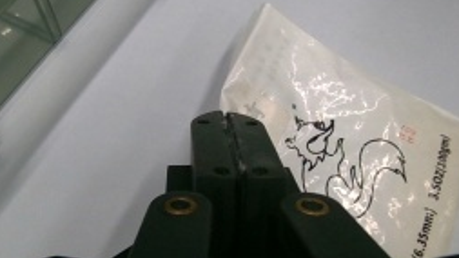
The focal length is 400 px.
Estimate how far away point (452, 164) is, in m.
0.133
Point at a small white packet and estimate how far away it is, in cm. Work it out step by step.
Location: (374, 149)
Edges: (229, 73), (455, 206)
Apparent size = √((455 − 229)² + (206 − 73)²) = 262 px
Real size ≈ 8.7 cm
Distance from the camera = focal length × real size / apparent size = 400 × 8.7 / 262 = 13.3 cm
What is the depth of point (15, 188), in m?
0.126
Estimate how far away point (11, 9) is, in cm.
12.0
